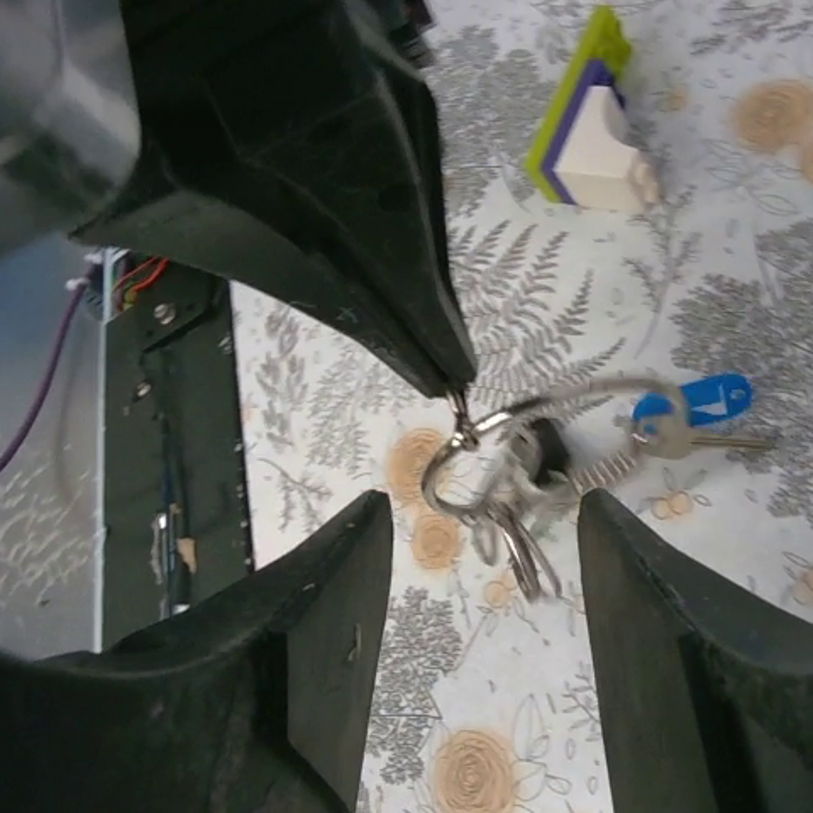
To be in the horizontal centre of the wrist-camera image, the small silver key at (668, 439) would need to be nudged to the left.
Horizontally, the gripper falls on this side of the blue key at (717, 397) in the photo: left
